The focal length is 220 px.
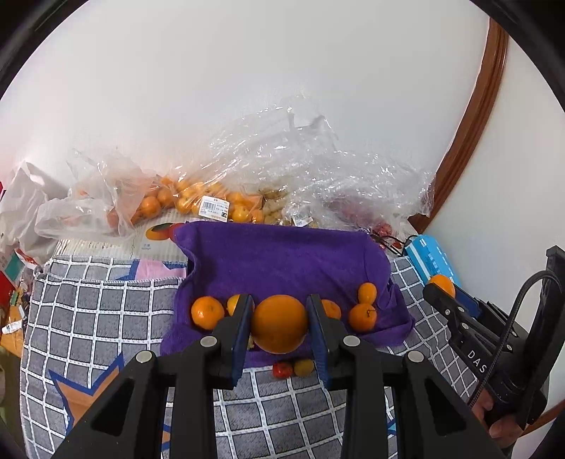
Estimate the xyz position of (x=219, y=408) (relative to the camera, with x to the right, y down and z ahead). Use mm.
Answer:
(-65, 178, 181)

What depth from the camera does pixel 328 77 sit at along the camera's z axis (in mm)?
316

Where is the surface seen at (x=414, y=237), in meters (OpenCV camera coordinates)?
(0.381, -0.022, 0.532)

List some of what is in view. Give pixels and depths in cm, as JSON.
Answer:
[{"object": "tiny red fruit", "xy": [282, 369], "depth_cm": 21.9}, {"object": "purple towel", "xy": [282, 262], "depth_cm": 35.0}]

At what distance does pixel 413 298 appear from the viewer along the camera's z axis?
0.37 metres

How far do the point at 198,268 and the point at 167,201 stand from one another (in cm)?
18.1

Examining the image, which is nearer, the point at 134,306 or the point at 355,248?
the point at 134,306

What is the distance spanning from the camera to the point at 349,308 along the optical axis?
320mm

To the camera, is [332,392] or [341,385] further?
[332,392]

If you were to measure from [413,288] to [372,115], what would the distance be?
38.3cm

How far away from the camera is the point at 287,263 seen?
13.84 inches

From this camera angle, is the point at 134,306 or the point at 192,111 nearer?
the point at 134,306

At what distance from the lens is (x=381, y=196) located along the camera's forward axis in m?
0.35

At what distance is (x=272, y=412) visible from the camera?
193 mm

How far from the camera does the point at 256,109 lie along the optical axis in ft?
1.13

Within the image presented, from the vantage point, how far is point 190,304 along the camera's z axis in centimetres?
23.1

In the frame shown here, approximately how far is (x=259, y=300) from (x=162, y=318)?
0.13 metres

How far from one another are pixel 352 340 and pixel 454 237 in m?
0.69
